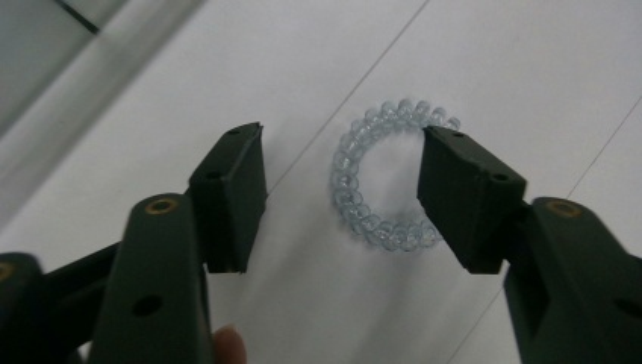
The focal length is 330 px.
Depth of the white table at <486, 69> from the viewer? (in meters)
0.127
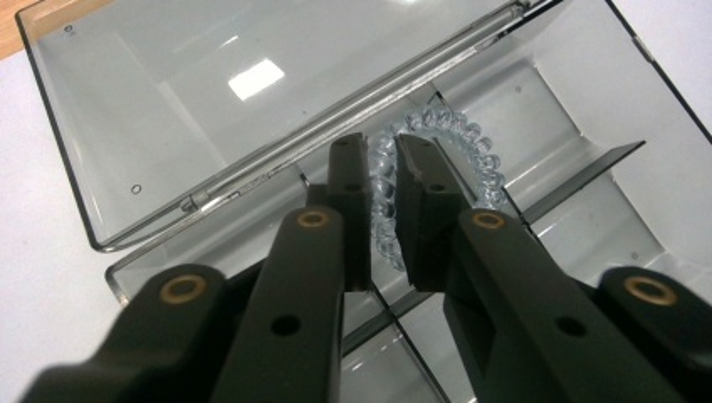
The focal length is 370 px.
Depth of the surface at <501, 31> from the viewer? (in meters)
0.122
